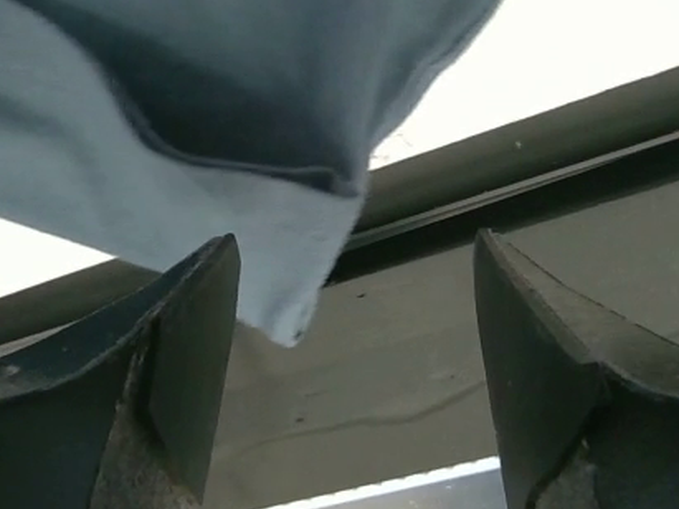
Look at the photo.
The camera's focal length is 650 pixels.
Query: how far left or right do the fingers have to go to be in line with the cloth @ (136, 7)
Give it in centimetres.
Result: 5.4 centimetres to the left
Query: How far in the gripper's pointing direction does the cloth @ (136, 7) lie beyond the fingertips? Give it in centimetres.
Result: 5.2 centimetres
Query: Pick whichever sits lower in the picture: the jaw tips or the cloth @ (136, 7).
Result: the jaw tips
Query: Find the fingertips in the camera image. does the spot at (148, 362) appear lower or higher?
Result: lower
